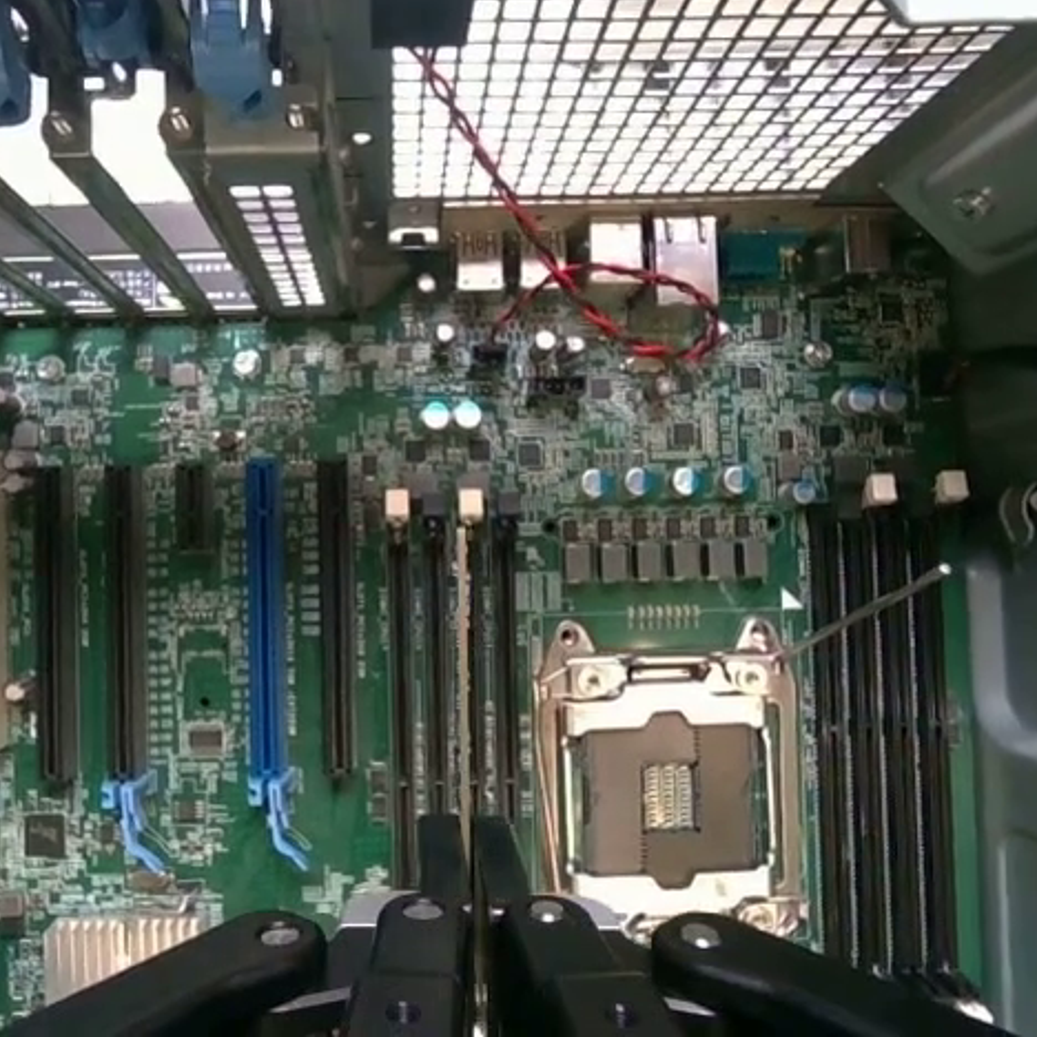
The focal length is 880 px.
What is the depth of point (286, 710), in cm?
25.7
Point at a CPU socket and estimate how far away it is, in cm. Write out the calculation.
Position in the image: (663, 783)
Edge pixels: (539, 780), (801, 774)
Apparent size = √((801 - 539)² + (780 - 774)²) = 262 px
Real size ≈ 7.8 cm
Depth = focal length · real size / apparent size = 880 · 7.8 / 262 = 26.2 cm
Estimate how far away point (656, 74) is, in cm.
16.8
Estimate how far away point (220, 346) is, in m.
0.26
